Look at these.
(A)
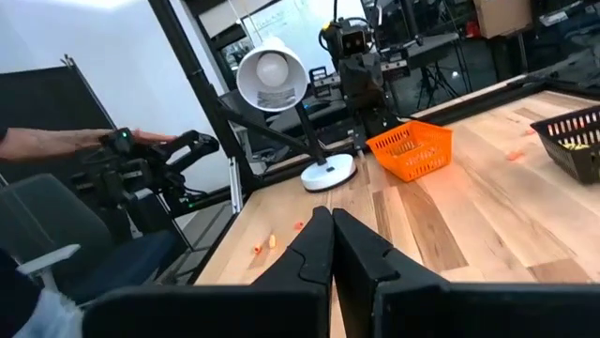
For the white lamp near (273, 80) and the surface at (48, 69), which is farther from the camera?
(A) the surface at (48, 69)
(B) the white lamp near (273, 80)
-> (A) the surface at (48, 69)
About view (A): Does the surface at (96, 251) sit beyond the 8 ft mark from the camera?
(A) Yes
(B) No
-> (B) No
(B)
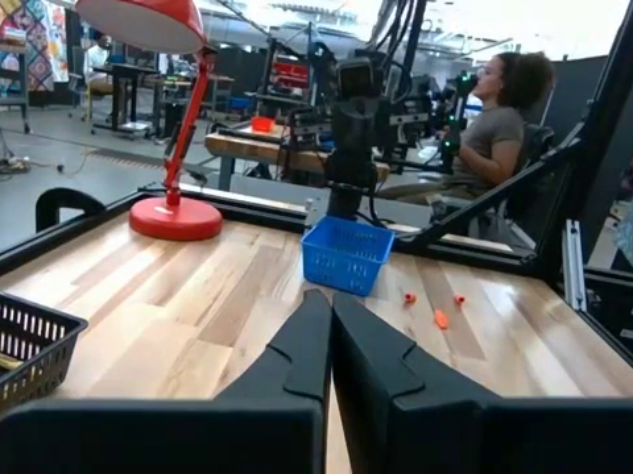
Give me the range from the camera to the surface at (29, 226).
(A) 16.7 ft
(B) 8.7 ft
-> (B) 8.7 ft
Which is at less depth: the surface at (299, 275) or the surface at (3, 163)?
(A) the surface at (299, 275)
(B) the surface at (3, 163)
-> (A) the surface at (299, 275)
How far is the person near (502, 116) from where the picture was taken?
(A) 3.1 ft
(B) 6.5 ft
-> (B) 6.5 ft
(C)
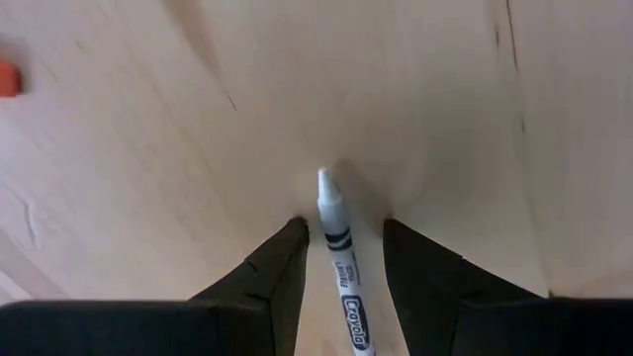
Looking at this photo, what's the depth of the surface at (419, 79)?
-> 0.3 ft
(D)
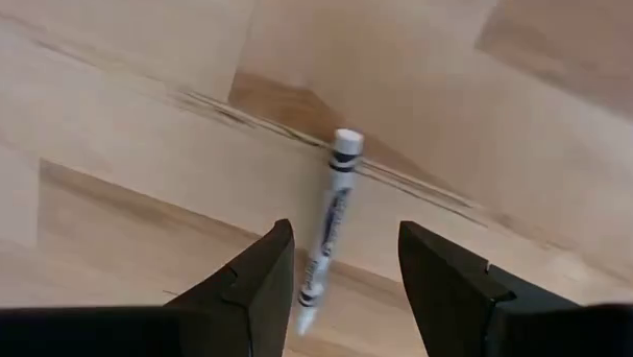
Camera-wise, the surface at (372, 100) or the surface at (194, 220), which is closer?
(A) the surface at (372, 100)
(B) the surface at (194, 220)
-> (A) the surface at (372, 100)
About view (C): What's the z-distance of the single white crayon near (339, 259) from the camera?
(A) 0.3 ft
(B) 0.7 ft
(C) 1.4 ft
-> (A) 0.3 ft
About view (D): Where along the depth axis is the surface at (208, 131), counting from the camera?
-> 0.4 ft
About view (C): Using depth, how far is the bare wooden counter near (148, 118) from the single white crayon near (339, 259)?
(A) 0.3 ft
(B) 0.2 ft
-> (B) 0.2 ft
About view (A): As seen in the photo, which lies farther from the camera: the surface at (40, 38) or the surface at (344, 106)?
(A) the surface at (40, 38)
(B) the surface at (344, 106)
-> (A) the surface at (40, 38)
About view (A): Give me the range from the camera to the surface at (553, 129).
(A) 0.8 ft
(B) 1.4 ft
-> (B) 1.4 ft
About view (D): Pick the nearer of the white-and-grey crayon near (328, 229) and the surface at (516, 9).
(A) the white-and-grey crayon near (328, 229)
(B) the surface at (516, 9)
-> (B) the surface at (516, 9)
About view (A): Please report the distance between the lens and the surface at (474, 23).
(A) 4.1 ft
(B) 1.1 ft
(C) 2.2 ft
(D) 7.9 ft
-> (D) 7.9 ft
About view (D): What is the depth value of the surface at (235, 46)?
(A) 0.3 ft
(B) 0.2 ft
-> (A) 0.3 ft
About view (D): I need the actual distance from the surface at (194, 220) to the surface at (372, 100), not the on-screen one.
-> 0.3 ft
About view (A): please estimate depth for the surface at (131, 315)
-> 0.1 ft
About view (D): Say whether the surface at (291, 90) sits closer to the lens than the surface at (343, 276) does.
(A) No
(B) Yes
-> (B) Yes
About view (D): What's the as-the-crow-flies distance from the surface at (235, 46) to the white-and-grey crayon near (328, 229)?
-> 0.2 ft
